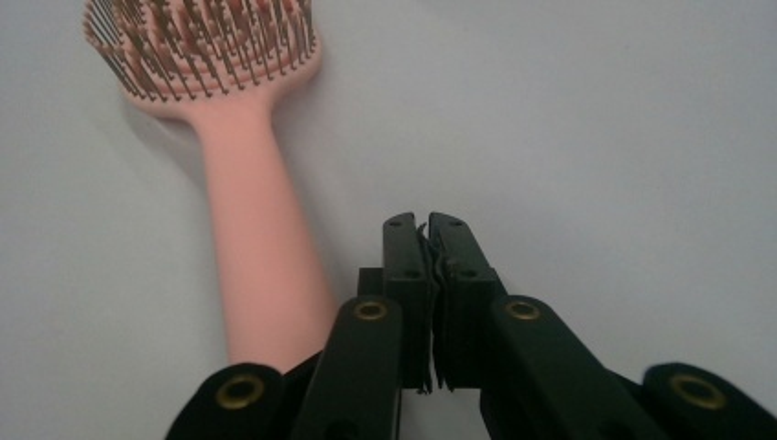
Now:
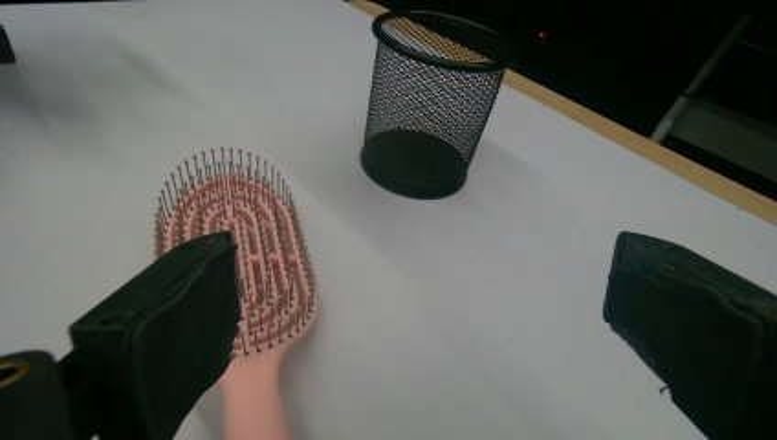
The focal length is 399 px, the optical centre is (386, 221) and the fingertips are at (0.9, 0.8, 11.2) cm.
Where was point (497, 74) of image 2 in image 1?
out of view
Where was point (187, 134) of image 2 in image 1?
out of view
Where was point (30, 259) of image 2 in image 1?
out of view
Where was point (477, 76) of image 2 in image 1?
out of view
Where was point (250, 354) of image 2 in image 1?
[230, 92]
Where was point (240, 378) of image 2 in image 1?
[220, 118]
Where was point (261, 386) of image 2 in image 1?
[248, 125]
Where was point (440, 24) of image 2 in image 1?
out of view
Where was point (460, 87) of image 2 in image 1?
out of view
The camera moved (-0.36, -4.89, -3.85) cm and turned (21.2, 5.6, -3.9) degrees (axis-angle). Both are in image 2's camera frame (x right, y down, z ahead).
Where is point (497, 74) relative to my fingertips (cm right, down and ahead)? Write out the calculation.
Same point in image 1: out of view, so can't triangulate
Depth by eye ≈ 23.0 cm
Right of the camera = (x - centre x) × depth / focal length = (497 - 386) × 23.0 / 399 = 6.4 cm
Down from the camera = (y - centre y) × depth / focal length = (74 - 221) × 23.0 / 399 = -8.5 cm
Offset = (right, down, depth) - fingertips = (6.4, -8.5, 23.0) - (0.9, 0.8, 11.2) = (5.5, -9.3, 11.8) cm
Is that point where the fingertips would close? no
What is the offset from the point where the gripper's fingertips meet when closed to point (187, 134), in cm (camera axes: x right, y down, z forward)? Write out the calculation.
Same point in image 1: out of view, so can't triangulate
Depth by eye ≈ 29.2 cm
Right of the camera = (x - centre x) × depth / focal length = (187 - 386) × 29.2 / 399 = -14.6 cm
Down from the camera = (y - centre y) × depth / focal length = (134 - 221) × 29.2 / 399 = -6.4 cm
Offset = (right, down, depth) - fingertips = (-14.6, -6.4, 29.2) - (0.9, 0.8, 11.2) = (-15.5, -7.2, 18.0) cm
Is that point where the fingertips would close? no
